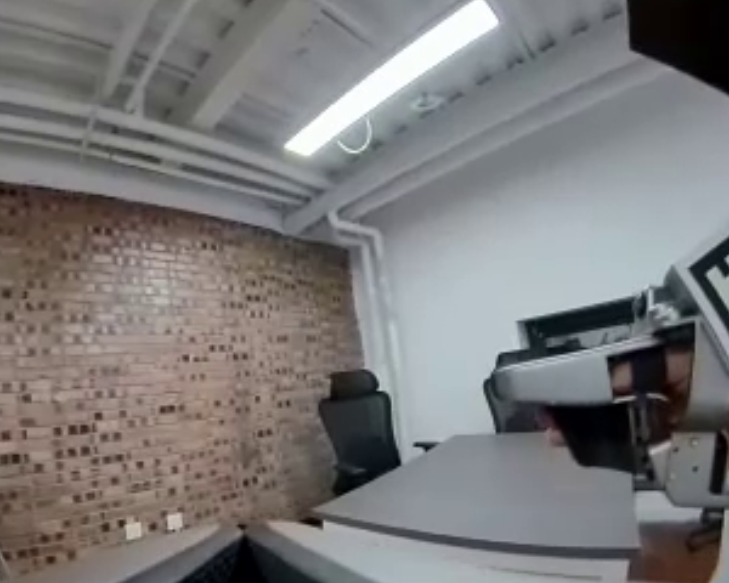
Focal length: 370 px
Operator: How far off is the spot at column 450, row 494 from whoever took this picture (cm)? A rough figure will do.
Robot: around 103 centimeters
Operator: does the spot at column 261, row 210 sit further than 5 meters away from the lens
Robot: no
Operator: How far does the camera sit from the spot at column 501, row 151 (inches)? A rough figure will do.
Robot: around 105 inches
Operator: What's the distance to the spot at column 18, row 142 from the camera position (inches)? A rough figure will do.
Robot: around 53 inches
